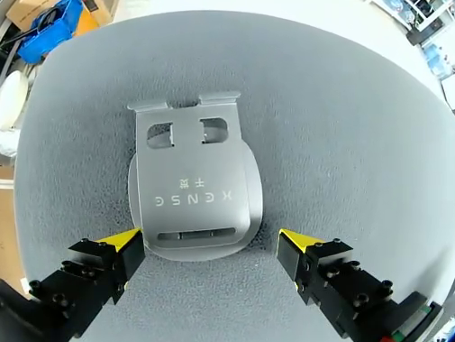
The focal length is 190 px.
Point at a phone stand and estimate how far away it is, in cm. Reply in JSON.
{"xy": [194, 187], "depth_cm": 9.8}
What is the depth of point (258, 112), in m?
0.121
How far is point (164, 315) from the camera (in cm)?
10.5
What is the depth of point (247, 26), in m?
0.128
